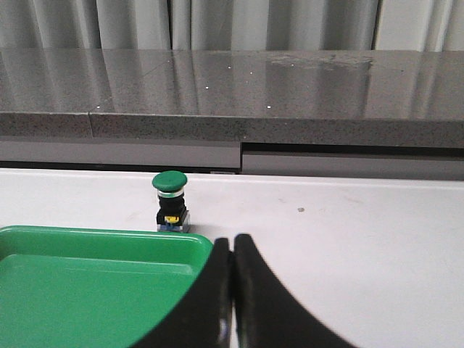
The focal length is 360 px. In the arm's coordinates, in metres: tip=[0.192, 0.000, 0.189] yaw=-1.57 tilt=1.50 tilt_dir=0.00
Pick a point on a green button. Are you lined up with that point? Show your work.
Green button: pixel (171, 201)
Spot straight below the gripper: below the image
Offset right in the image ≈ -0.070 m
Offset up in the image ≈ 0.243 m
Image right, in the arm's axes = (cos(yaw), sin(yaw)) = (cos(-1.57), sin(-1.57)) = (0.001, -1.000)
Image up, in the arm's axes = (-sin(yaw), cos(yaw)) = (1.000, 0.001)
Move = offset right × image right + offset up × image up = -0.070 × (0.001, -1.000) + 0.243 × (1.000, 0.001) = (0.243, 0.070) m
Goal = tip + move = (0.192, 0.000) + (0.243, 0.070) = (0.435, 0.070) m
Distance to move = √(0.243² + 0.070²) = 0.253 m
Lined up (within 0.02 m)? 0.253 ≥ 0.02, so no
